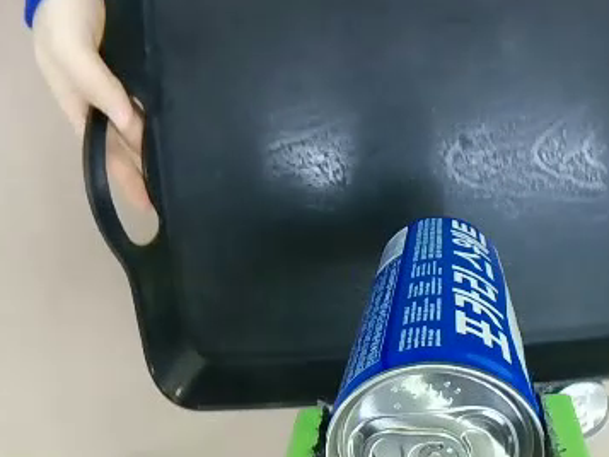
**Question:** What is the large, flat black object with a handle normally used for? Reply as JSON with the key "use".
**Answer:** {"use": "carrying and serving food or drinks"}

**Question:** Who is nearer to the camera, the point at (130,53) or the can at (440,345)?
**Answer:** the can at (440,345)

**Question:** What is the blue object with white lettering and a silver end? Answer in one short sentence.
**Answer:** It is a drink can.

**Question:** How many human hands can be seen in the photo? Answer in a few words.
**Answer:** One hand.

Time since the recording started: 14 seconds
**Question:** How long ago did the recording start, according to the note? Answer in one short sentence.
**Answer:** The recording started 14 seconds ago.

